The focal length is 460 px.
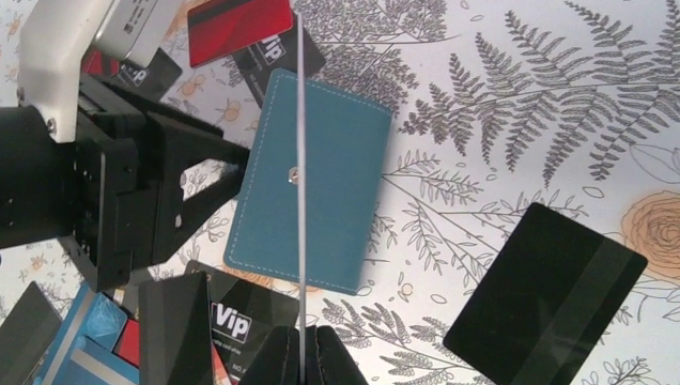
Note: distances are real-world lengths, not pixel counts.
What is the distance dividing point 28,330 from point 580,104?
394 millimetres

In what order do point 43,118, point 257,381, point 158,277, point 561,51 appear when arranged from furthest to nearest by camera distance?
point 158,277, point 561,51, point 43,118, point 257,381

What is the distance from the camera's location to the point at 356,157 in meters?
0.25

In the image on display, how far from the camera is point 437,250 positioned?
0.25 m

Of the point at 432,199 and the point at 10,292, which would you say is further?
the point at 10,292

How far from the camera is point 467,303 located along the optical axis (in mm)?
235

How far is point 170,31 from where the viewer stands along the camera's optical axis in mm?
352

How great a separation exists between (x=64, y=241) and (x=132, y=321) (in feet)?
0.40

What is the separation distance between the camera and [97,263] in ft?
0.56

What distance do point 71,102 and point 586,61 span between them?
0.24 meters

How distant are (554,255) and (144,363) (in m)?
0.24

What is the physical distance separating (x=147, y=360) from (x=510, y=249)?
22.5 centimetres

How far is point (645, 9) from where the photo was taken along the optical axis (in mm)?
243

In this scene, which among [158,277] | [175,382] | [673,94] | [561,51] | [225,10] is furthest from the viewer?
[225,10]

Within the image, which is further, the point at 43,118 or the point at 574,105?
the point at 574,105

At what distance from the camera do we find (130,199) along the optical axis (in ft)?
0.57

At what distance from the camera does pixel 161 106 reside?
22.5 cm

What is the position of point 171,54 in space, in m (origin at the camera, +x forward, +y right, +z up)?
(0.346, -0.132, 0.108)

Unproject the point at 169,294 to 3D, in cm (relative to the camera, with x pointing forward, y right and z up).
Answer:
(29.0, -11.1, -6.6)

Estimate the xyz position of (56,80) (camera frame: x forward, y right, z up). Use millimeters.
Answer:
(161, -106, 42)

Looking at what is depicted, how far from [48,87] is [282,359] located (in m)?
0.15

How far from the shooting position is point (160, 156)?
0.603 ft

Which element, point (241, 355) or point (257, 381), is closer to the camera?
point (257, 381)
